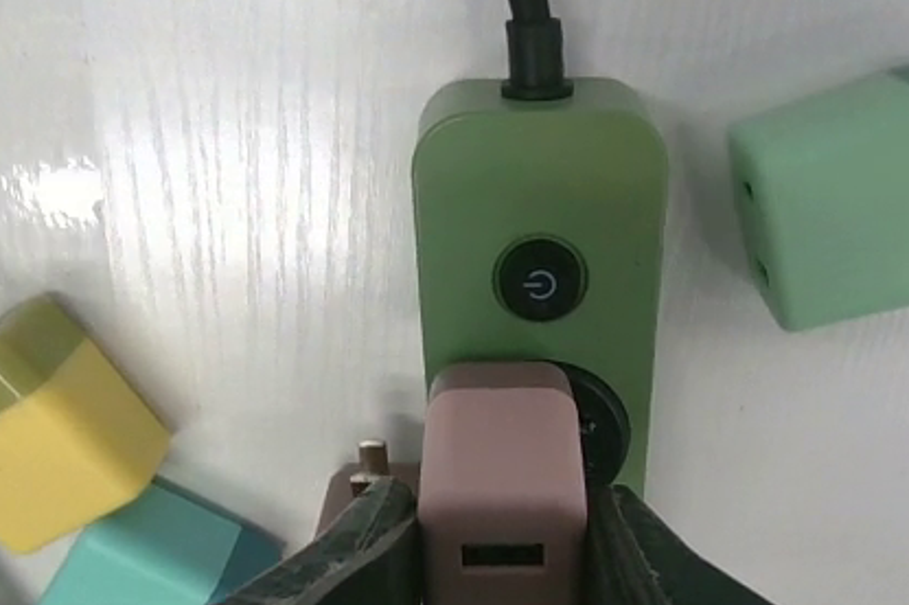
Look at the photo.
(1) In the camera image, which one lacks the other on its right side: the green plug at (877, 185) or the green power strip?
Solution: the green plug
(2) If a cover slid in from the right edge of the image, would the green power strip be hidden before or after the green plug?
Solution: after
